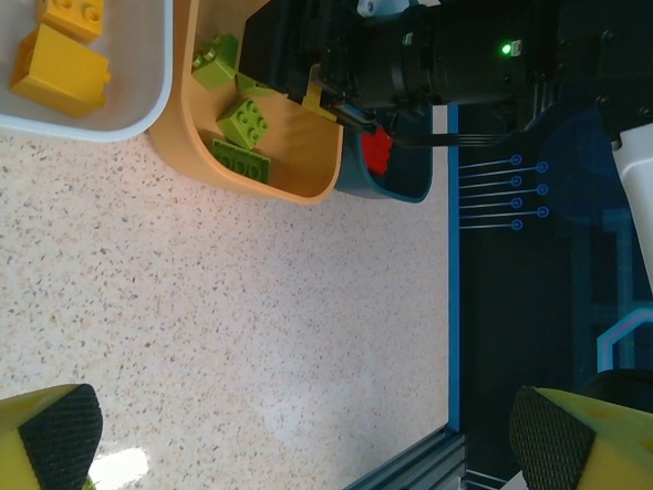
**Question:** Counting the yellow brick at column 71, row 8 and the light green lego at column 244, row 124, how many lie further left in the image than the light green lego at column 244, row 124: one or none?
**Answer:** one

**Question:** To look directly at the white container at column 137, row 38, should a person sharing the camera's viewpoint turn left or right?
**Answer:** left

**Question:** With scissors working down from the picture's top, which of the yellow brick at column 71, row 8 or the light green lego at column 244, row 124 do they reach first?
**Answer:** the yellow brick

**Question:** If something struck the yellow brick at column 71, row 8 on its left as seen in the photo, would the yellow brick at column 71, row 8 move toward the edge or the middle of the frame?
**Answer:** the middle

